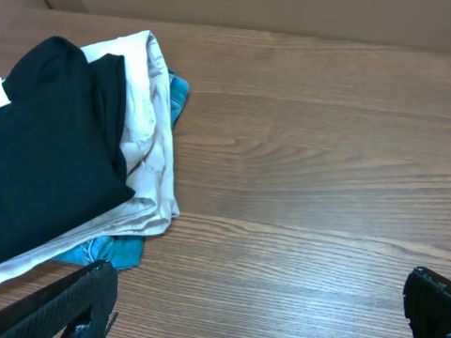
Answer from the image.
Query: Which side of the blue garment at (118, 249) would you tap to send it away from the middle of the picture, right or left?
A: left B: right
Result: B
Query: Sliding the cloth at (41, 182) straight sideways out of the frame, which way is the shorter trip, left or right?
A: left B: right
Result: A
